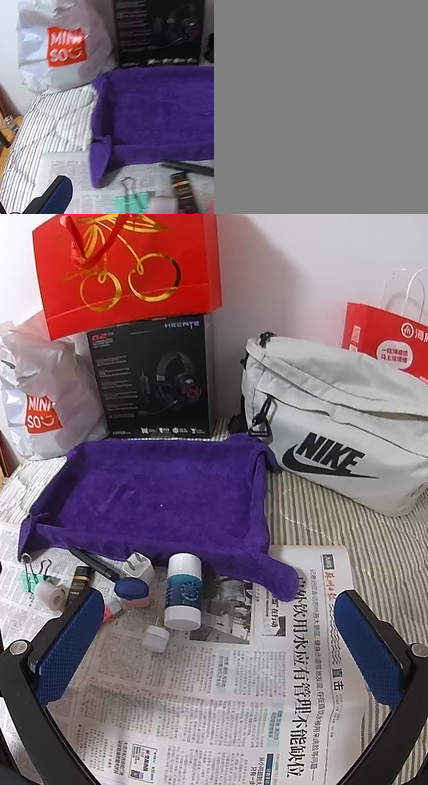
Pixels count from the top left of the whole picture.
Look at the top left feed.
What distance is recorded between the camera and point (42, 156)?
12.09 inches

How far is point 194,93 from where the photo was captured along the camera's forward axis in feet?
1.153

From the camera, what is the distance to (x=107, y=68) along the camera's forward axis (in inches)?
18.06

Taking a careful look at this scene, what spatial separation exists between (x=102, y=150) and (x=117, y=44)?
27.6 cm

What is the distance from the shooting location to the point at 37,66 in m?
0.402

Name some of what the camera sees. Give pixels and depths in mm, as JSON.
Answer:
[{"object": "Miniso bag", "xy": [57, 34], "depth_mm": 353}, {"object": "purple cloth tray", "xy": [178, 110], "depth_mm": 321}, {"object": "green binder clip", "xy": [130, 203], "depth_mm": 210}, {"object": "black pen", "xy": [189, 167], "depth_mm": 222}, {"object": "white tape roll", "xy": [163, 206], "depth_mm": 194}]

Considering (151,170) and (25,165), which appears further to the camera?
(25,165)

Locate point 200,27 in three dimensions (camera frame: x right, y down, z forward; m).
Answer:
(0.209, -0.194, 0.370)

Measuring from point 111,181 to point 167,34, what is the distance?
0.337 m

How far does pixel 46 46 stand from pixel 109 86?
0.162 meters

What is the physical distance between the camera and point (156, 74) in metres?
0.386

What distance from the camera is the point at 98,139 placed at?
0.262m

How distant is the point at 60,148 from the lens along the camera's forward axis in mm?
321

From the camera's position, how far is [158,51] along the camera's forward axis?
42.8 centimetres

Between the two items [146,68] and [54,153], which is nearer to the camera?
[54,153]

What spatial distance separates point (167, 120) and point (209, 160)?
10.1cm

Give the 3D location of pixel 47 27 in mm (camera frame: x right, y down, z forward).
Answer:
(-131, -162, 350)

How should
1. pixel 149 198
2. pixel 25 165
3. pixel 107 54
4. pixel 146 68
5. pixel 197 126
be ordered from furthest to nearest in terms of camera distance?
1. pixel 107 54
2. pixel 146 68
3. pixel 25 165
4. pixel 197 126
5. pixel 149 198
